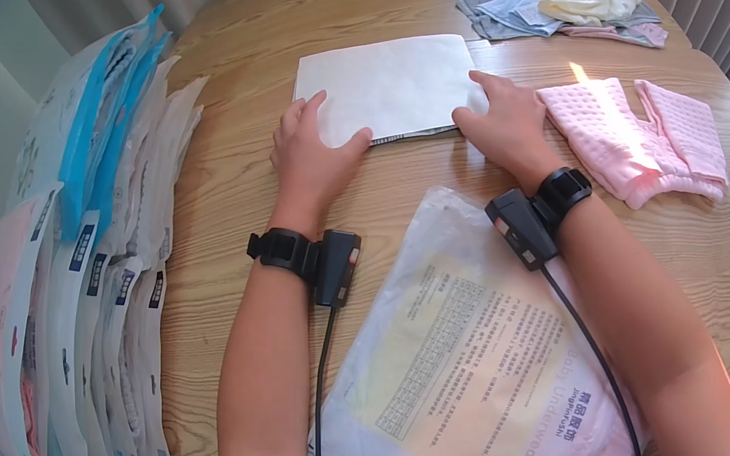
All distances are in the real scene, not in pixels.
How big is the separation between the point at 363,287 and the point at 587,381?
0.223 metres

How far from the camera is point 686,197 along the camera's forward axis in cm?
27.2

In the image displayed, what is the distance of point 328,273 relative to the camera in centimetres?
30.6

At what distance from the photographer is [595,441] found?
0.190m

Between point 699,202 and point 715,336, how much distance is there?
16.6cm

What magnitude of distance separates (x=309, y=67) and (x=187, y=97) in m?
0.194

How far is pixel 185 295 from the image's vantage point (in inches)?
15.20

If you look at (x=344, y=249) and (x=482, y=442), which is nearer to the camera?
(x=482, y=442)

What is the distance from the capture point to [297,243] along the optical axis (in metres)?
0.309

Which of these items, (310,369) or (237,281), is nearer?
(310,369)

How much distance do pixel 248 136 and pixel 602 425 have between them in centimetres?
53.8

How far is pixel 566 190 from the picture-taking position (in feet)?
0.822

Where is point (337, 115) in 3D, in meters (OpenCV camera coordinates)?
(-0.038, -0.141, 0.422)

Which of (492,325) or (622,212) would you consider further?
(622,212)

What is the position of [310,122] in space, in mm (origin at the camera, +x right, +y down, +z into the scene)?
(-63, -115, 366)

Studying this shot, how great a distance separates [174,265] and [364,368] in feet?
0.953

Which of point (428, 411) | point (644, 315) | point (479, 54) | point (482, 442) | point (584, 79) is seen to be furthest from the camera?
point (479, 54)

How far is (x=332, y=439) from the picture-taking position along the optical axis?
0.265 meters

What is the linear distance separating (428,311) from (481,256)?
0.069 m

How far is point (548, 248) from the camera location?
0.250 m

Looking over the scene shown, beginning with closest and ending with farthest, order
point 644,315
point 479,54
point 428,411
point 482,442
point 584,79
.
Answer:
point 644,315 → point 482,442 → point 428,411 → point 584,79 → point 479,54

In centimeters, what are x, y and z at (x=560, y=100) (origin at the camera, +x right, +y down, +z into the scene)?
(22.1, -15.5, 33.7)

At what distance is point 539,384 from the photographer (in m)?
0.228
